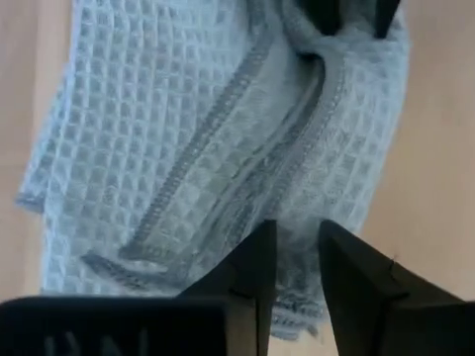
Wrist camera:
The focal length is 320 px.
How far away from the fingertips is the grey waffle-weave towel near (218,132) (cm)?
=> 5.0 centimetres
